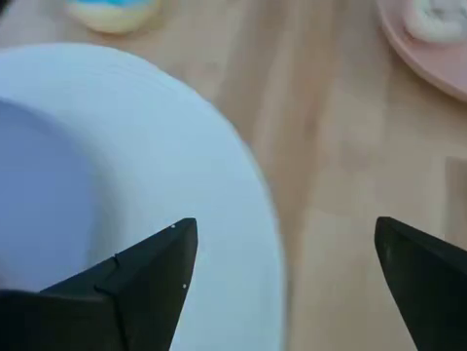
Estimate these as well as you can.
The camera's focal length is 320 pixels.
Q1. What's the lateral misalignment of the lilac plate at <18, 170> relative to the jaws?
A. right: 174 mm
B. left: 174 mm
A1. B.

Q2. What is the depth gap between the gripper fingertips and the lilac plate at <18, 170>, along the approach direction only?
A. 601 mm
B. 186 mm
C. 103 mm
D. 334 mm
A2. C.

